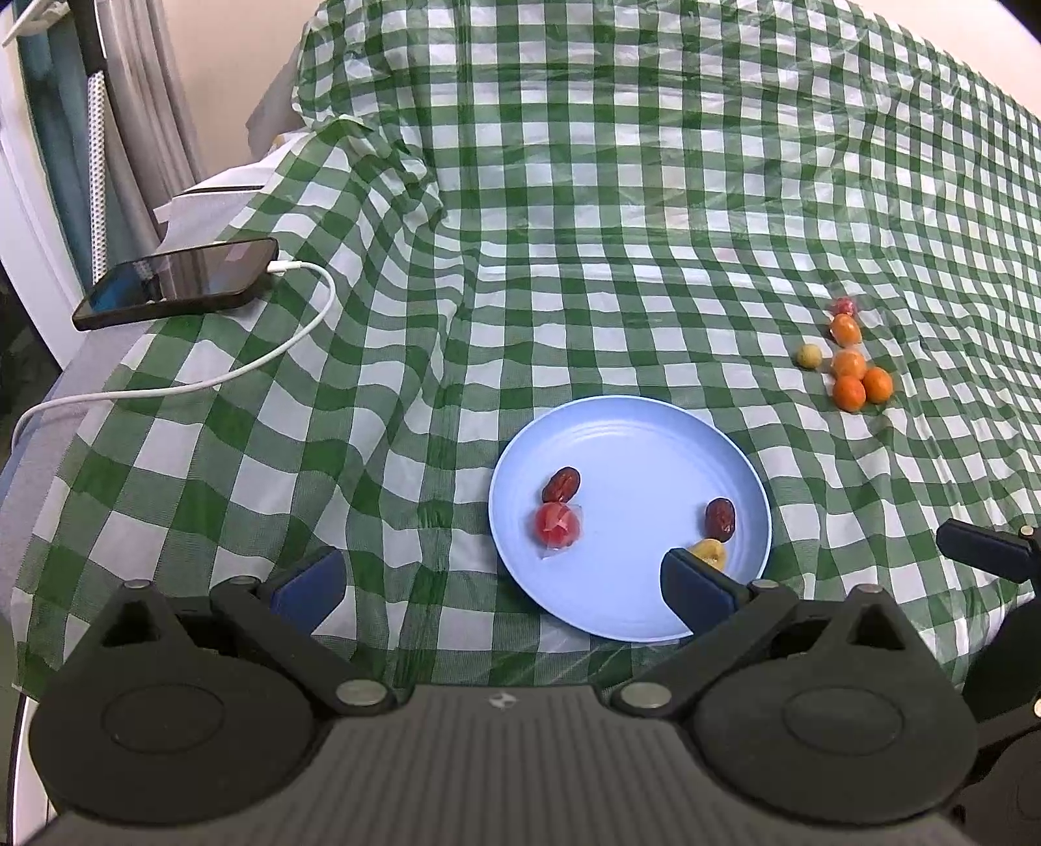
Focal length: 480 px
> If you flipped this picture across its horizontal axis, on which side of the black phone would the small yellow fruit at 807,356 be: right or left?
Right.
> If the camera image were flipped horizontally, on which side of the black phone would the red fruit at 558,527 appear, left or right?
Left.
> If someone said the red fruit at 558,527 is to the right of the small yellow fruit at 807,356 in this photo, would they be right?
No.
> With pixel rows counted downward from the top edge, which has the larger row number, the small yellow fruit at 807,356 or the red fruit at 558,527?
The red fruit.
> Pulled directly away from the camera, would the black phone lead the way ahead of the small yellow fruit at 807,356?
No.
